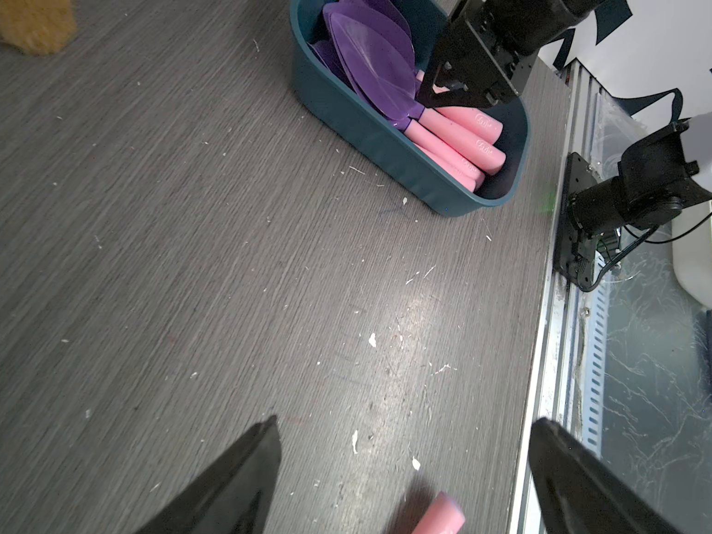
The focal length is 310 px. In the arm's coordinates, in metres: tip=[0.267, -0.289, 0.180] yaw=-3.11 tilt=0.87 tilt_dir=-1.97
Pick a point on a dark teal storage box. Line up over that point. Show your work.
Dark teal storage box: at (331, 100)
Spot straight below the gripper: (304, 398)
Error right in the image ≈ -0.005 m, ignoring height (the point only appears right of the landing spot because of the viewpoint)
Error up in the image ≈ 0.223 m
Image right, in the arm's axes = (cos(yaw), sin(yaw)) = (cos(-3.11), sin(-3.11)) = (-1.000, -0.032)
Image up, in the arm's axes = (-sin(yaw), cos(yaw)) = (0.032, -1.000)
Move = error right × image right + error up × image up = -0.005 × (-1.000, -0.032) + 0.223 × (0.032, -1.000) = (0.012, -0.223) m
Goal = tip + move = (0.267, -0.289) + (0.012, -0.223) = (0.279, -0.512) m
Distance to move = √(0.012² + (-0.223)²) = 0.223 m
Already lined up (within 0.02 m)? 0.223 ≥ 0.02, so no
